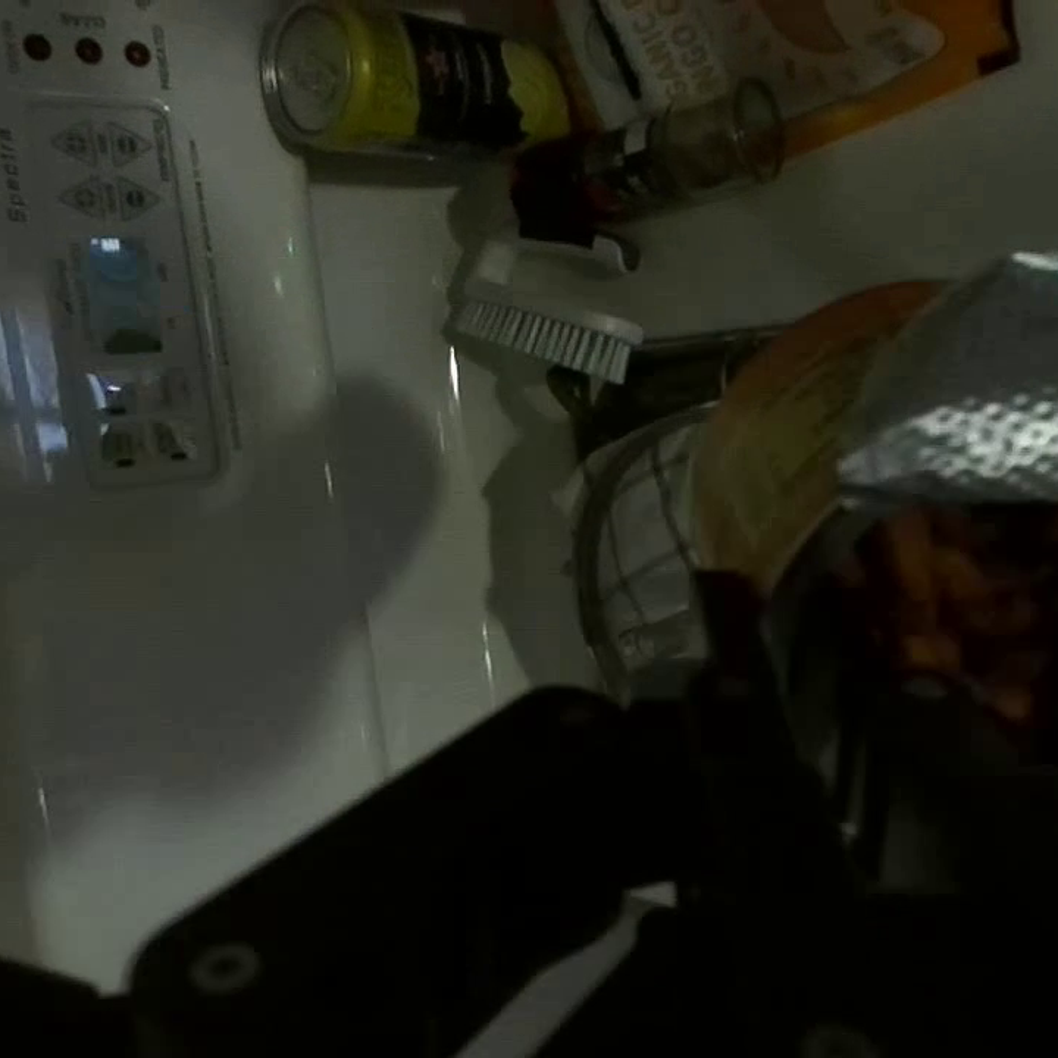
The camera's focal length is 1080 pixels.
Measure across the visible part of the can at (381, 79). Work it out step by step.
Real size: about 13.6 cm
Endpoints: (260, 72), (563, 91)
Size in the image = sqrt((563 - 260)^2 + (91 - 72)^2) = 304 px
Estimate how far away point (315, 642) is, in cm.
48.2
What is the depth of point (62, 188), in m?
0.409
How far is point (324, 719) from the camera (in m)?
0.488
